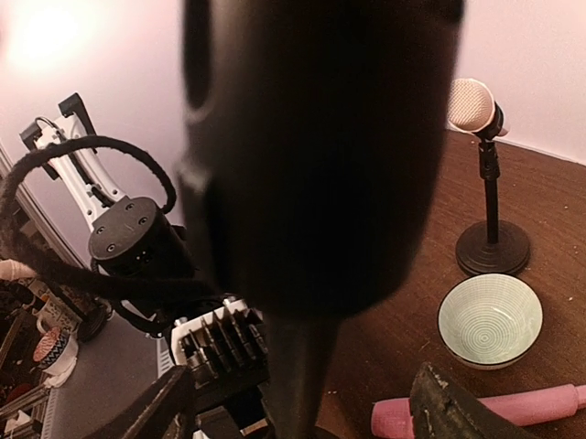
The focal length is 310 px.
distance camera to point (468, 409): 2.4 in
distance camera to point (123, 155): 24.7 in
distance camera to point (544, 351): 9.4 in
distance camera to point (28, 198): 21.2 in
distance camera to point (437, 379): 3.0 in
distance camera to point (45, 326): 23.9 in
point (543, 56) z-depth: 15.5 in
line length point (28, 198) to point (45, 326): 13.8 in
